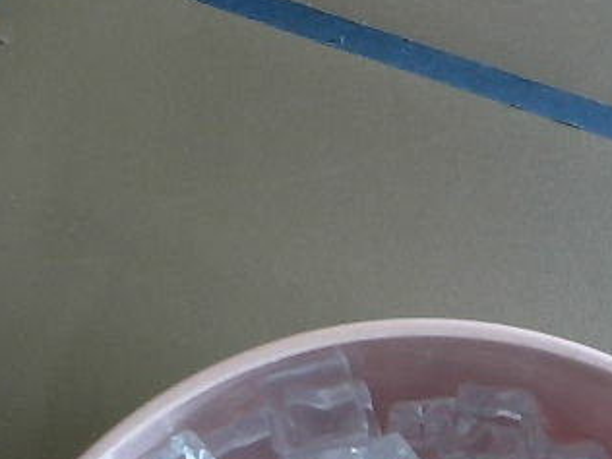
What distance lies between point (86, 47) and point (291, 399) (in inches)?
5.27

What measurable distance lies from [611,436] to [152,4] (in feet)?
0.603

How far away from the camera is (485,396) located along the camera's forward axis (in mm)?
238

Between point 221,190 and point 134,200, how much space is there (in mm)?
28

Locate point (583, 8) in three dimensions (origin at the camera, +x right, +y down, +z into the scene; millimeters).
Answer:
(89, -71, 289)

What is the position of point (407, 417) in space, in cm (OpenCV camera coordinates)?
(2.7, 4.9, 24.2)

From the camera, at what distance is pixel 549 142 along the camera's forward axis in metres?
0.287

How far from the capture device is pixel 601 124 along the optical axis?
288mm

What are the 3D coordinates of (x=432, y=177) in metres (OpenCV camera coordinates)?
(0.040, -0.017, 0.285)

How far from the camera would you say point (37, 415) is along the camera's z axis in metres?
0.278

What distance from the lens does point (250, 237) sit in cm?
28.2

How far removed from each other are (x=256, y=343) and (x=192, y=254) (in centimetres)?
3.4

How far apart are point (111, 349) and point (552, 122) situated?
0.513ft

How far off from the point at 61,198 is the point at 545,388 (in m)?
0.154

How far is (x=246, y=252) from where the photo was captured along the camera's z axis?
28.2cm

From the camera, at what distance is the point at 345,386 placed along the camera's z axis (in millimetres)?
223

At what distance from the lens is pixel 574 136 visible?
0.943ft

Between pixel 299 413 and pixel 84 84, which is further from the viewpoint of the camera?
pixel 84 84

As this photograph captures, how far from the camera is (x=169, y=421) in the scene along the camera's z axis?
0.635ft

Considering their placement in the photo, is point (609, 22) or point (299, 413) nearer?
point (299, 413)
